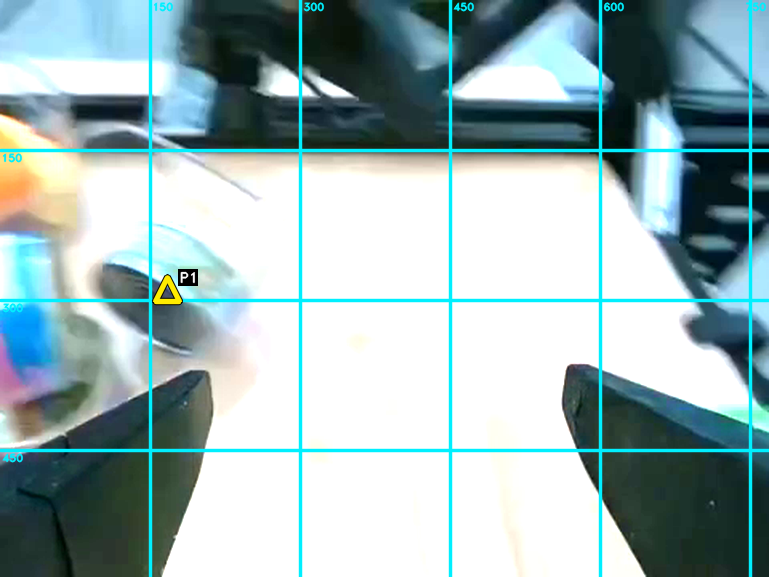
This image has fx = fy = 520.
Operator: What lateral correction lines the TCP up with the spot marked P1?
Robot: left: 10.2 centimetres
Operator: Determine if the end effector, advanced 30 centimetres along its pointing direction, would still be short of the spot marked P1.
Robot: no
